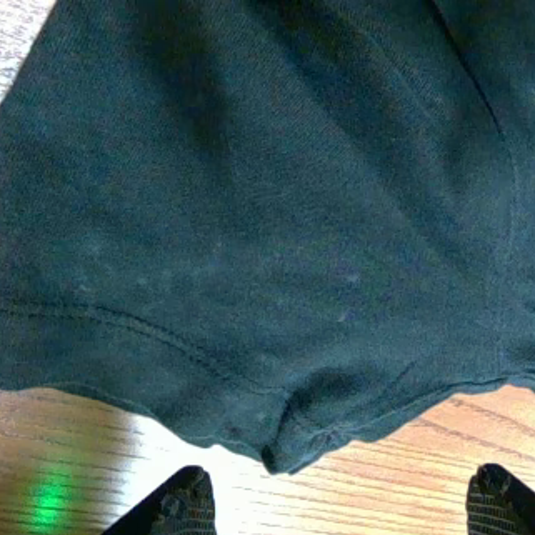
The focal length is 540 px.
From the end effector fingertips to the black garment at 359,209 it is 70 mm.
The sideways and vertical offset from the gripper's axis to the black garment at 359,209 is 5 mm right and 33 mm up.
